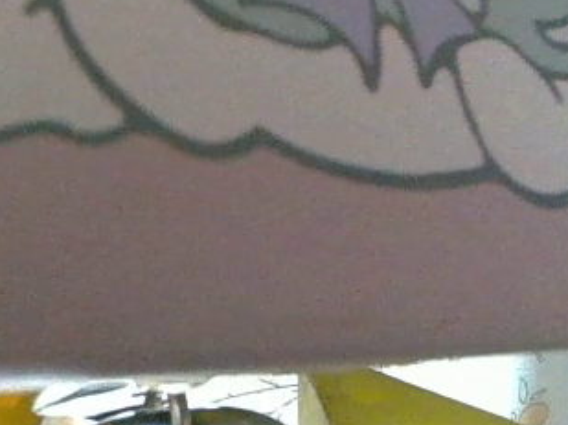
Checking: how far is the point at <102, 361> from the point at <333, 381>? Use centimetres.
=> Approximately 3.7 centimetres
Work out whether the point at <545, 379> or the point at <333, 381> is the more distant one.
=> The point at <545, 379>
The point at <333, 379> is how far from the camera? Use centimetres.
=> Approximately 8.2 centimetres
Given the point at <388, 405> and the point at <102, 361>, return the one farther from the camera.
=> The point at <388, 405>
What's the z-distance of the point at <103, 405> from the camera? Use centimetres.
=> Approximately 8.0 centimetres
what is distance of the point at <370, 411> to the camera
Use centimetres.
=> Approximately 7.7 centimetres
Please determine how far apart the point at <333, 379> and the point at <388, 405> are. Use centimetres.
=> Approximately 0.6 centimetres
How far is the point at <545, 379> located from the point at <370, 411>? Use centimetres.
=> Approximately 20.7 centimetres
